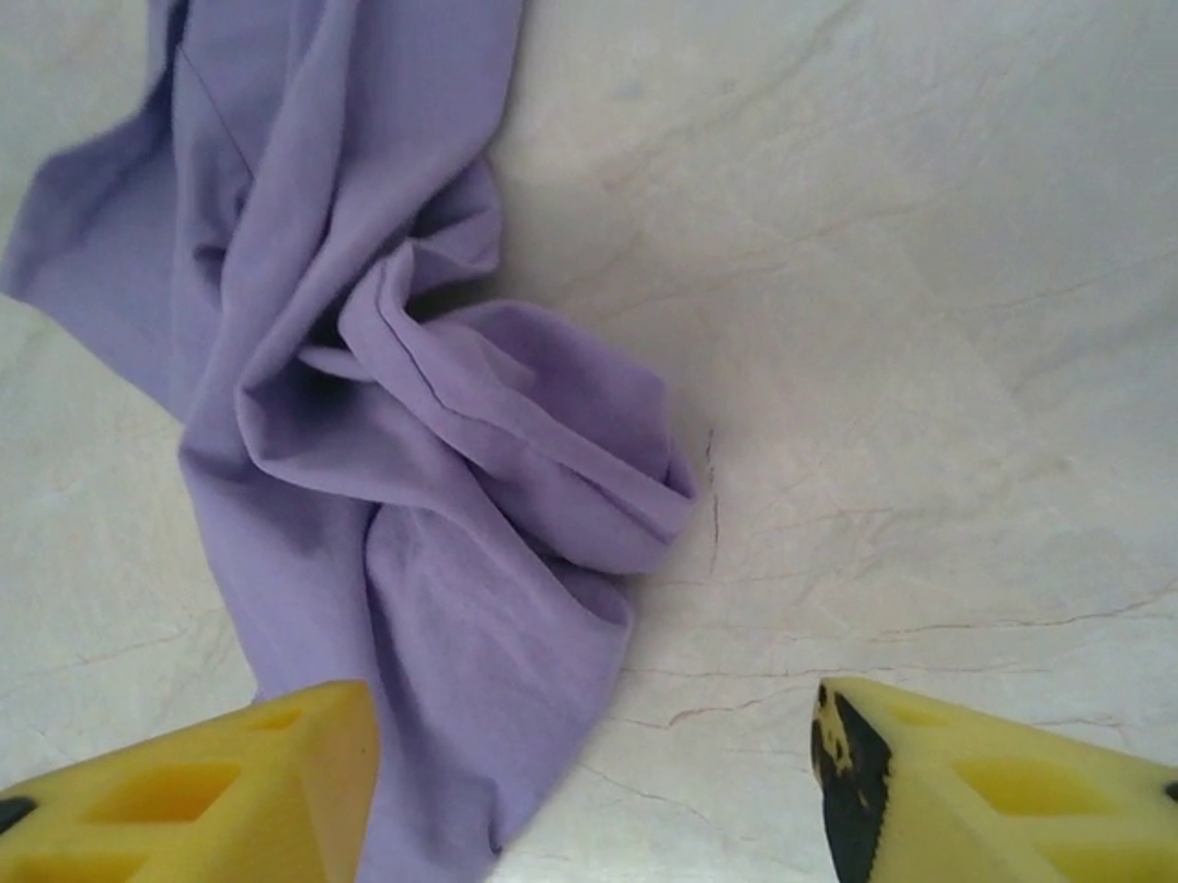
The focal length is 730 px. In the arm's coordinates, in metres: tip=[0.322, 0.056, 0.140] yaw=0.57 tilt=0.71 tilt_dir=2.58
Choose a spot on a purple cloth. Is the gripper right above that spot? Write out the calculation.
Purple cloth: pixel (427, 497)
Going straight down, the gripper lands at: (739, 633)
Gap right in the picture ≈ -0.061 m
Gap up in the picture ≈ 0.035 m
Picture right, in the arm's axes = (cos(yaw), sin(yaw)) = (cos(0.57), sin(0.57)) = (0.842, 0.540)
Picture up, in the arm's axes = (-sin(yaw), cos(yaw)) = (-0.540, 0.842)
Move = gap right · picture right + gap up · picture up = -0.061 · (0.842, 0.540) + 0.035 · (-0.540, 0.842) = (-0.070, -0.003) m
Goal = tip + move = (0.322, 0.056) + (-0.070, -0.003) = (0.252, 0.053) m
Distance to move = √((-0.070)² + (-0.003)²) = 0.070 m
Lined up (within 0.02 m)? 0.070 ≥ 0.02, so no
